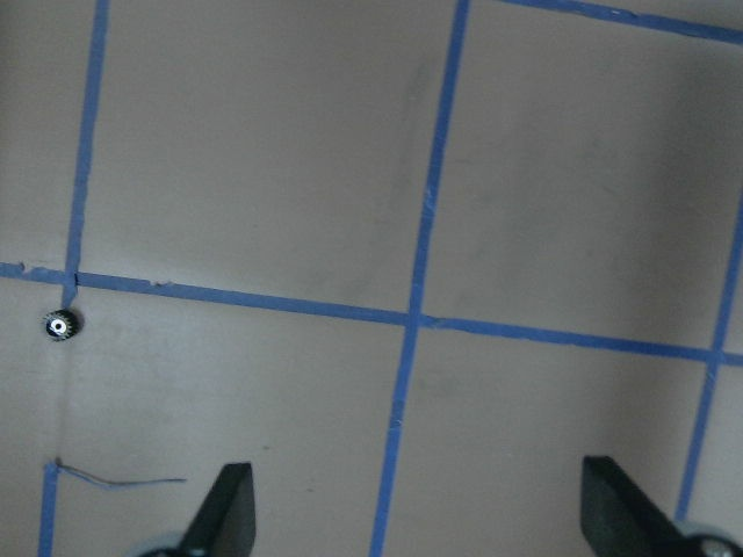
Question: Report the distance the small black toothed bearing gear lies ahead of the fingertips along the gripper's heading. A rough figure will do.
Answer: roughly 0.22 m

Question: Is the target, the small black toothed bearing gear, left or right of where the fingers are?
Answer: left

